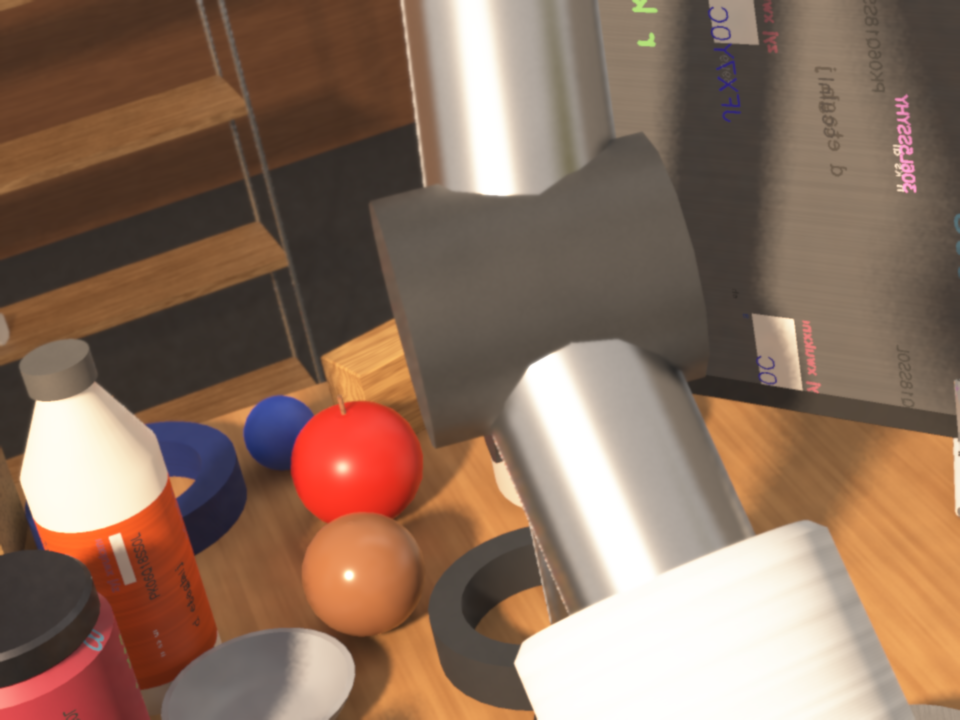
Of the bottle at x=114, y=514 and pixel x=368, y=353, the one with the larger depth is pixel x=368, y=353.
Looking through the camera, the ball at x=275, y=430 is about 102 centimeters away.
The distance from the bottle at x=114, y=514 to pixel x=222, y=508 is 17 centimeters.
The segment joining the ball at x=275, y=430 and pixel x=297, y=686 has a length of 19 centimeters.
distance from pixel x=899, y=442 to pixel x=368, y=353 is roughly 28 centimeters
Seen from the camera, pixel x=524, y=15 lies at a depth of 41 centimeters.
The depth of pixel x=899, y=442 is 95 centimeters.
